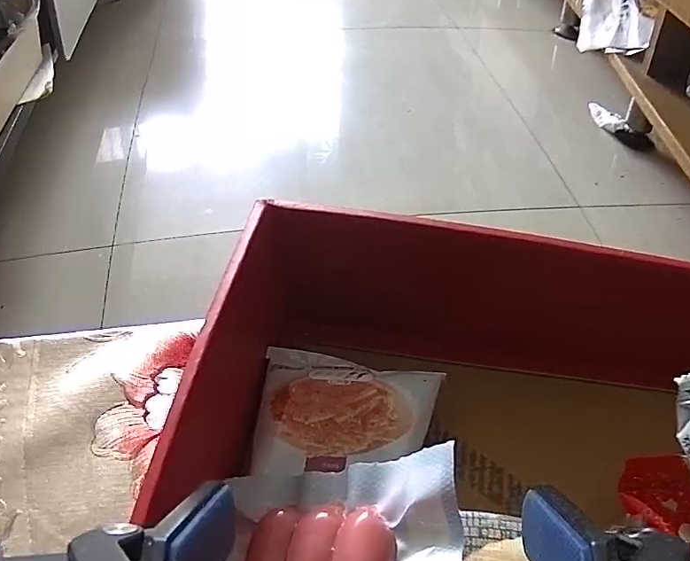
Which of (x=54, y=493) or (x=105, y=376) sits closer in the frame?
(x=54, y=493)

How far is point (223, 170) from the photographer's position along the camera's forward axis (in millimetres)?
852

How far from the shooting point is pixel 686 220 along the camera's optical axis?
2.637 feet

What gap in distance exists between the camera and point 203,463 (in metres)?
0.200

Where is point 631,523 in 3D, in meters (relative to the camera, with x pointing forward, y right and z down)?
(0.203, 0.100, 0.083)

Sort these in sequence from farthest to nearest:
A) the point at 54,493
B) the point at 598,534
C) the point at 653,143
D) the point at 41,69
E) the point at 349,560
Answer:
the point at 653,143 → the point at 41,69 → the point at 54,493 → the point at 349,560 → the point at 598,534

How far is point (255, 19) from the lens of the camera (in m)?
1.234

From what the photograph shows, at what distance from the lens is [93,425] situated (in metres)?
0.256

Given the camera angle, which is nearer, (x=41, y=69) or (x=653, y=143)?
(x=41, y=69)

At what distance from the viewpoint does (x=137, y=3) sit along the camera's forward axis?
131.6 centimetres

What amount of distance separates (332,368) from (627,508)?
122 mm

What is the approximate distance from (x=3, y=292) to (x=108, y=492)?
1.796 ft

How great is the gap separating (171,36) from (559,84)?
2.356ft

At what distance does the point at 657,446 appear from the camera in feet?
0.812

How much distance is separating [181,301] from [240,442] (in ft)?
1.539

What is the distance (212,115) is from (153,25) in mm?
415

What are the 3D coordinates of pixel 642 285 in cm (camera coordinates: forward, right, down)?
(23.7, 11.4, 0.0)

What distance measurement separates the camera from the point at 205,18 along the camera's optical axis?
124.0 centimetres

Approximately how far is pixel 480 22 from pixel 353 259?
1165mm

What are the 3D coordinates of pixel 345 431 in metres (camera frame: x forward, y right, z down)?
(0.229, 0.000, 0.053)

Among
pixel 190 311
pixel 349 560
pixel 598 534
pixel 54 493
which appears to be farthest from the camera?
pixel 190 311

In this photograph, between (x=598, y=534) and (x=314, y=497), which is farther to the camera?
(x=314, y=497)

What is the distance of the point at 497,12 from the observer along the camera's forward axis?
1311 millimetres
